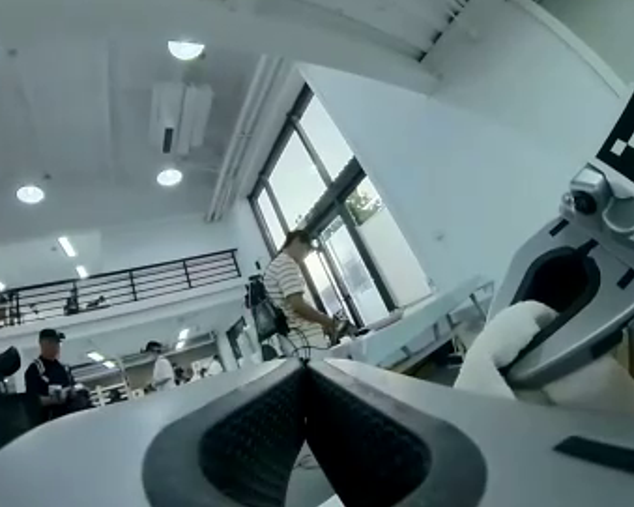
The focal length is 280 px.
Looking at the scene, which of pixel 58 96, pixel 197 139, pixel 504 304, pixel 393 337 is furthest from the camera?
pixel 197 139

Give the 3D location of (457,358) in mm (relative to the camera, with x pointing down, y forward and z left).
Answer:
(1152, 2858, -1515)

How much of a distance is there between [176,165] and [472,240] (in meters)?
6.103

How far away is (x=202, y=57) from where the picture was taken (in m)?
3.862

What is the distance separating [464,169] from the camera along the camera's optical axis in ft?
8.352

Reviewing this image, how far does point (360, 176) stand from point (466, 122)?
1.921 m

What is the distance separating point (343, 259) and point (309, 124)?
2530 millimetres

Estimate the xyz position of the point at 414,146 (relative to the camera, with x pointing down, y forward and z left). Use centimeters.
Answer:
(-116.6, 291.7, -109.0)

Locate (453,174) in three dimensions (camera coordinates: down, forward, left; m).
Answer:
(-0.776, 2.656, -1.394)

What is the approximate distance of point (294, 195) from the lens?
5656mm

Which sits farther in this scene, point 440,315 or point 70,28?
point 440,315

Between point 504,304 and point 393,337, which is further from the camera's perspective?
point 393,337

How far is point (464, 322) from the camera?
2616mm

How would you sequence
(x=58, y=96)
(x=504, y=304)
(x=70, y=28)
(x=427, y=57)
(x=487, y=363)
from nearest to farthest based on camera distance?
(x=487, y=363) < (x=504, y=304) < (x=70, y=28) < (x=427, y=57) < (x=58, y=96)

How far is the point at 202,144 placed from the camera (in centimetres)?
573.0

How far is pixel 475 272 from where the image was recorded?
8.842ft

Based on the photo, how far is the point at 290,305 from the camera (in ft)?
5.857

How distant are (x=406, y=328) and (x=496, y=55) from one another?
247.3cm

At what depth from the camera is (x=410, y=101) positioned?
2.783 meters

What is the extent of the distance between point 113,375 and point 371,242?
6.704m

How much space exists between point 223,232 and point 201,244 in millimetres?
680

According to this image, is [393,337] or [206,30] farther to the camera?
[393,337]

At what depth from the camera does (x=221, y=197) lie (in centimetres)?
672.9
